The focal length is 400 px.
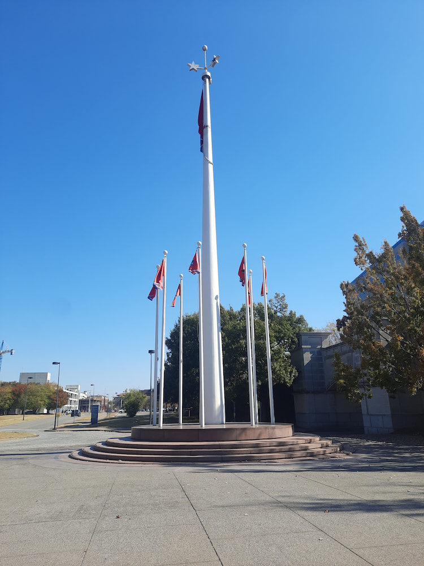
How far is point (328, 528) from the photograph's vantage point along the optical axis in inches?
246

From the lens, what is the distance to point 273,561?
508cm

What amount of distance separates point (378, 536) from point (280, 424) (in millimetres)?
14775

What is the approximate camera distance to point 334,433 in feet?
102

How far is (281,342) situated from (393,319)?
2128cm

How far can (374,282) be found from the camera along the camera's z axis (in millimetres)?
23344

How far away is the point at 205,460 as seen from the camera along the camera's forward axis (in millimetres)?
14719

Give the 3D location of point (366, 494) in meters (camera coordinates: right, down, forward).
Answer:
(3.31, 4.52, 8.52)

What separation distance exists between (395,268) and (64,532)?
21.4 metres

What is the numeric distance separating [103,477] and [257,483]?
4.65 metres

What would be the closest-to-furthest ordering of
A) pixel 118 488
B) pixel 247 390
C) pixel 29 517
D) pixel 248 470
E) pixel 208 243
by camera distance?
pixel 29 517
pixel 118 488
pixel 248 470
pixel 208 243
pixel 247 390

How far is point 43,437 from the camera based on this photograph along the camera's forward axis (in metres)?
33.7

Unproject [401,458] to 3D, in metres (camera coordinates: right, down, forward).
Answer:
(7.26, 6.70, 15.21)

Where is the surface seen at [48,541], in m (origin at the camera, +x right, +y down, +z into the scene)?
(-2.47, 3.92, 6.02)

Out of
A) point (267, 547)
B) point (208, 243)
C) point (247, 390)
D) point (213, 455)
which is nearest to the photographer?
point (267, 547)

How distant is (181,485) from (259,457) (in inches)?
216

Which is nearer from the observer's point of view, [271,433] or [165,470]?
[165,470]

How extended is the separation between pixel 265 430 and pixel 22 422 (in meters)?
62.3

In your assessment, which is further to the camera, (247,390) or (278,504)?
(247,390)

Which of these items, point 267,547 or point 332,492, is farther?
point 332,492

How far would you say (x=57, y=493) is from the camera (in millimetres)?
9578

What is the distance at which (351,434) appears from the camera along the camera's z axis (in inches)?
1115

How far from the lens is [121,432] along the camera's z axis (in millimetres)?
37562
